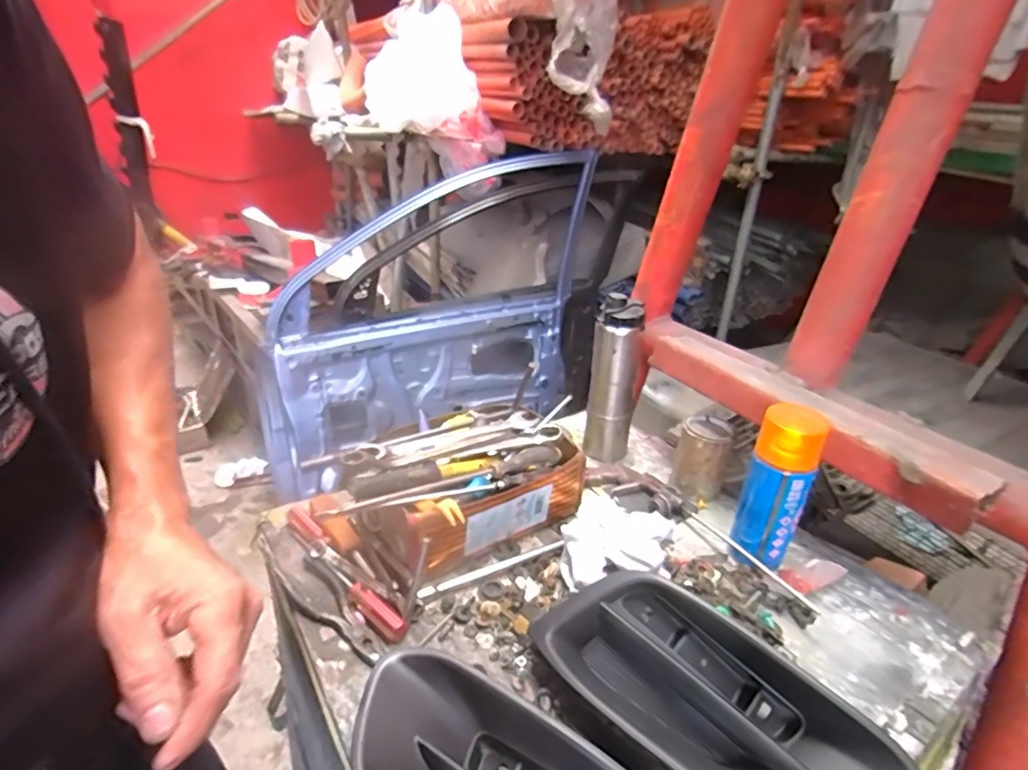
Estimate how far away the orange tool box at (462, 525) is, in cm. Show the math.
Edges: (342, 556), (554, 422)
Real span across the line of sight ≈ 31.6 cm
Apparent span = √((554 - 342)² + (556 - 422)²) = 251 px
Focal length ≈ 540 px
Depth = focal length × real span / apparent span = 540 × 31.6 / 251 = 68.0 cm
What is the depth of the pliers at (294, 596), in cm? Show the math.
Edges: (256, 530), (373, 666)
Real span across the line of sight ≈ 19.5 cm
Apparent span = √((373 - 256)² + (666 - 530)²) = 179 px
Depth = focal length × real span / apparent span = 540 × 19.5 / 179 = 58.8 cm
